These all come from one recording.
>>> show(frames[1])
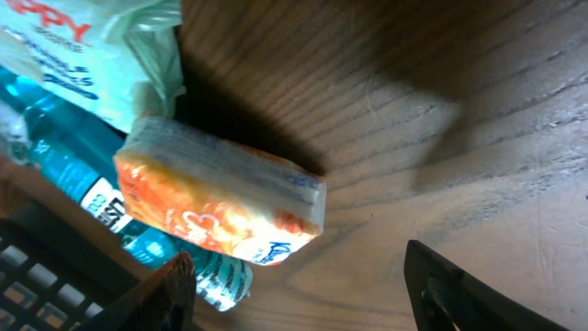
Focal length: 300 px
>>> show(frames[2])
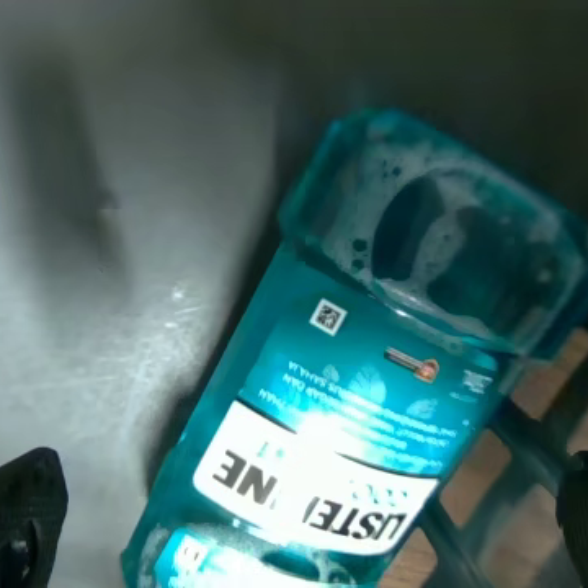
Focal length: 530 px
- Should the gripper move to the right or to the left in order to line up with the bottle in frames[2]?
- Right.
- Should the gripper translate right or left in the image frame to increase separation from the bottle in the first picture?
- Right.
